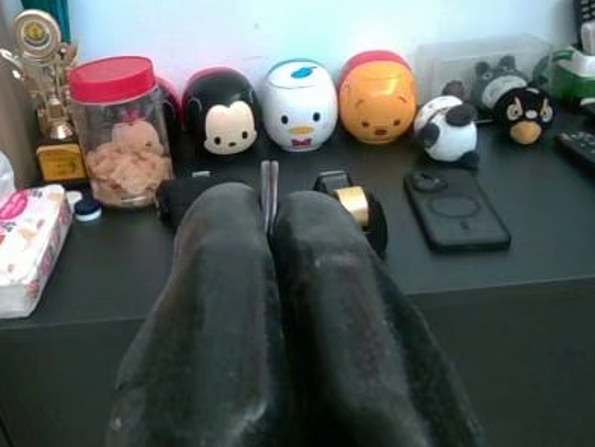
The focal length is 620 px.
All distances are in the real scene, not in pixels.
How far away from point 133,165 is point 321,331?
68.3 centimetres

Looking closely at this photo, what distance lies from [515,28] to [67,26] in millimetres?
618

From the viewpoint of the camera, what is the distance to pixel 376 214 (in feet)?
1.964

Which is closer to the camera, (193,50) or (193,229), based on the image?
(193,229)

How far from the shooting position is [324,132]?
81.0 cm

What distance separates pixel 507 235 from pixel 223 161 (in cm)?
37.2

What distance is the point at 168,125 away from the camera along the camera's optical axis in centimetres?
81.8

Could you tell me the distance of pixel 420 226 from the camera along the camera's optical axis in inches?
26.02

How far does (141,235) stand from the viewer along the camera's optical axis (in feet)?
2.208

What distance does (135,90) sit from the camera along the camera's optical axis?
66.2cm

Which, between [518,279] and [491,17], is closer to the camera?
[518,279]

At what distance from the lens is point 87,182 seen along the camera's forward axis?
769 mm

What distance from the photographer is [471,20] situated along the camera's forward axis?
0.877 m

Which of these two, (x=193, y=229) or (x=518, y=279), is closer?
(x=193, y=229)

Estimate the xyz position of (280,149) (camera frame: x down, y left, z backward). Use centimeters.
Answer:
(-10.2, 2.5, -84.3)

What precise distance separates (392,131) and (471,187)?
0.155 meters

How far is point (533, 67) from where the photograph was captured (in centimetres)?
91.5

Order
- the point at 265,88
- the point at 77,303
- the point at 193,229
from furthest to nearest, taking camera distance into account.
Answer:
the point at 265,88 > the point at 77,303 > the point at 193,229

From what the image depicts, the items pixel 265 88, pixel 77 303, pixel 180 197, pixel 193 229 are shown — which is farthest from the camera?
pixel 265 88

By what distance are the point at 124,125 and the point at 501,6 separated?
545mm

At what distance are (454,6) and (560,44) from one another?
16.9 centimetres

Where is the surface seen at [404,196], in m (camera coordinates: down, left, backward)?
(-0.032, -0.120, -0.717)

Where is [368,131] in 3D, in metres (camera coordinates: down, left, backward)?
(-0.122, -0.091, -0.820)
